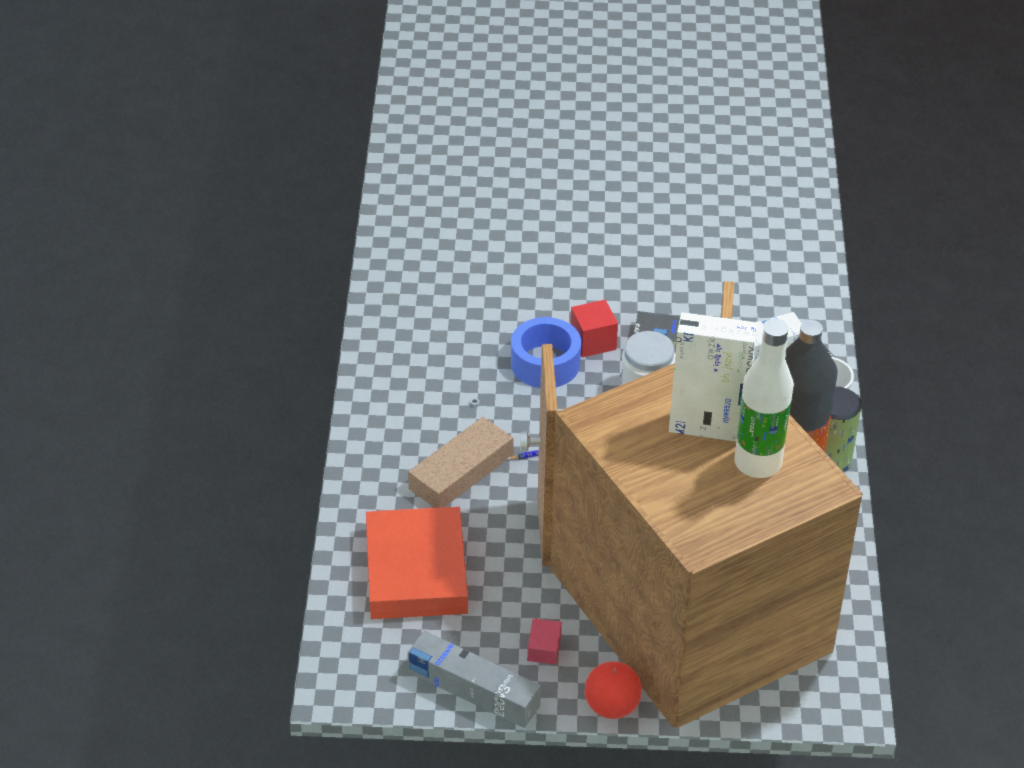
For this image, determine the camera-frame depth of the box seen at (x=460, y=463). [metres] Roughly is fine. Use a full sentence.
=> In camera coordinates, the box seen at (x=460, y=463) has a depth of 3.1 metres.
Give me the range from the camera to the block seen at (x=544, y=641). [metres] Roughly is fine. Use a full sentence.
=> The block seen at (x=544, y=641) lies at roughly 2.9 metres from the camera.
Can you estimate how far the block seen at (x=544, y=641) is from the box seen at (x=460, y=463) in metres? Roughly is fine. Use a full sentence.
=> As the crow flies, the box seen at (x=460, y=463) to the block seen at (x=544, y=641) is 0.3 metres.
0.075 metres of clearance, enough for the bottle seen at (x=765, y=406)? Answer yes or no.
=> yes
